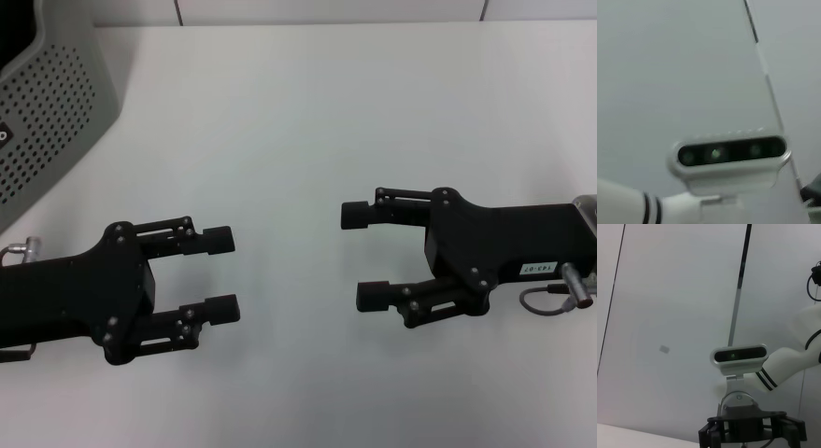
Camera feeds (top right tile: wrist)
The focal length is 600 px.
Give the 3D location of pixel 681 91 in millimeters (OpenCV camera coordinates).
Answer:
(-35, -26, 749)

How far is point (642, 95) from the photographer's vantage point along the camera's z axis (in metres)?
0.750

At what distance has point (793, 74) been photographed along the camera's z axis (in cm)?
74.5

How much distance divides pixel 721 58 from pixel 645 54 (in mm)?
96

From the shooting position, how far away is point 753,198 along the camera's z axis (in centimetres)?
76.0

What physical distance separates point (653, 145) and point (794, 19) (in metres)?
0.235

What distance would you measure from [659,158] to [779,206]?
16.1cm

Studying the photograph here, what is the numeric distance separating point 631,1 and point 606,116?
14.8cm

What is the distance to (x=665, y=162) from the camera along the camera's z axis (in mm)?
750

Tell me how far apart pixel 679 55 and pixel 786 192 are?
0.216m

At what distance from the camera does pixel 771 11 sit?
748 millimetres

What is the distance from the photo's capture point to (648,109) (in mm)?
750

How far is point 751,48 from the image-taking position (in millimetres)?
748

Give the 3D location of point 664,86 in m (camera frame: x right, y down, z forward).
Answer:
(-0.056, -0.032, 0.750)

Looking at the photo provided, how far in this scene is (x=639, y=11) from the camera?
75.1 centimetres

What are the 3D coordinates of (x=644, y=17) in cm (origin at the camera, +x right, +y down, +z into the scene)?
(-8.1, -11.9, 75.1)

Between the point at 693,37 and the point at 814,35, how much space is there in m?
0.149

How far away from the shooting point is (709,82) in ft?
2.455
